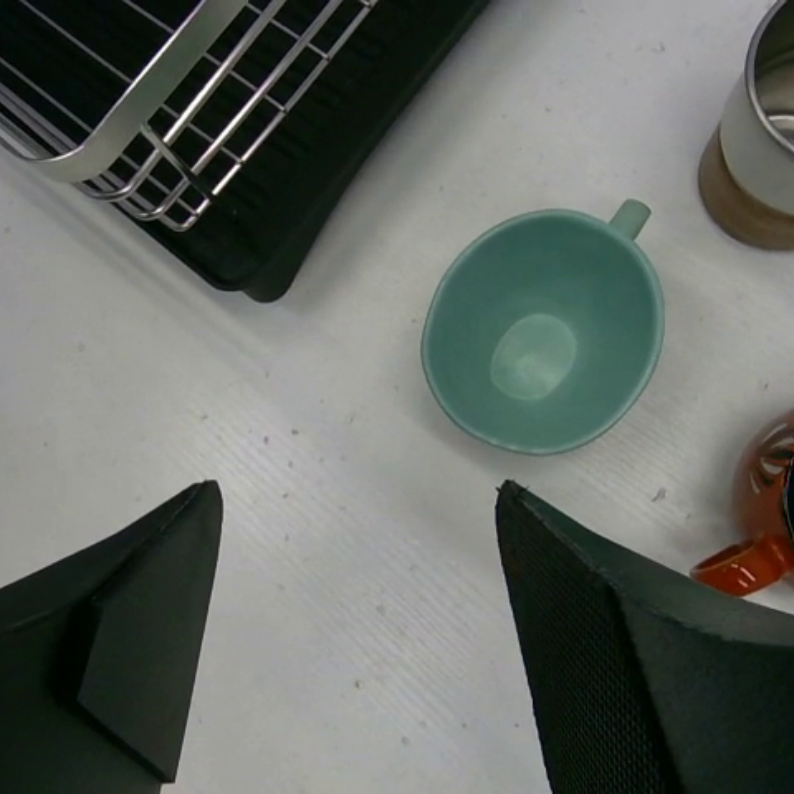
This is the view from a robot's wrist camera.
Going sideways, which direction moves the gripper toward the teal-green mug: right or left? Right.
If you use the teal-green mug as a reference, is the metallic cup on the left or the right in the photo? Right.
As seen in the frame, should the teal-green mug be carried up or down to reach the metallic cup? Up.
